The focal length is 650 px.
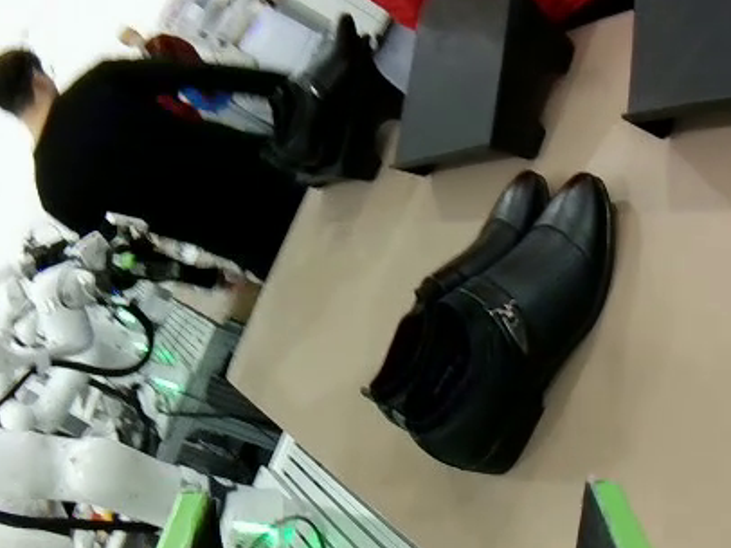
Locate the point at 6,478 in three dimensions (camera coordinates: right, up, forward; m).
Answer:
(-0.563, -0.308, 0.875)

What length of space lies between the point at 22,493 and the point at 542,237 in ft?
2.832

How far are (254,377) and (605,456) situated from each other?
0.776m

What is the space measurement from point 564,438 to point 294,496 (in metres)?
0.733

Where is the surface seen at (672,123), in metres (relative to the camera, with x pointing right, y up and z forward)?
(0.257, 0.130, 0.500)

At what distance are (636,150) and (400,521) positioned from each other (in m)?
0.410

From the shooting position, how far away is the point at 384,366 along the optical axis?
0.572 meters

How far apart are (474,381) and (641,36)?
30.7cm

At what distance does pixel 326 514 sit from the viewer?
3.230ft

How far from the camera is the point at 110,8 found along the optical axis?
5019 millimetres

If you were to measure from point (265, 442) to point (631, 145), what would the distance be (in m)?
1.892

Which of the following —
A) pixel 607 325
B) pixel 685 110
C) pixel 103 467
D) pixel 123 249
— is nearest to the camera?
pixel 685 110

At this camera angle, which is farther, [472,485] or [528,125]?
[528,125]

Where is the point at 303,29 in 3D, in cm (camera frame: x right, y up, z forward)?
(-46.9, 184.6, 468.8)

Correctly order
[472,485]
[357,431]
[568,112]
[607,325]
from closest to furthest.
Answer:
1. [607,325]
2. [472,485]
3. [568,112]
4. [357,431]

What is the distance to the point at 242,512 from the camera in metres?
1.044

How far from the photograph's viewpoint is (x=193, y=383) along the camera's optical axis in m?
2.092

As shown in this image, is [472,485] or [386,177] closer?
[472,485]

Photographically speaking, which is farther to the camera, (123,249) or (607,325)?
(123,249)

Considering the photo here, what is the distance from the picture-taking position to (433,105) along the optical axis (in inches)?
30.11

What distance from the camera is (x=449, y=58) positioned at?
74.9 centimetres

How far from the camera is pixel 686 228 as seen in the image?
0.456m

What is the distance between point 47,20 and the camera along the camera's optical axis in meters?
4.762
